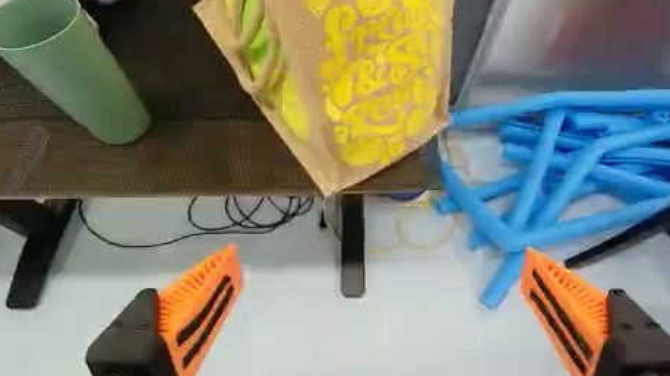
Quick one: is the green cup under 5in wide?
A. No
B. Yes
B.
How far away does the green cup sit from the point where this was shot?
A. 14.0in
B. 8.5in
A.
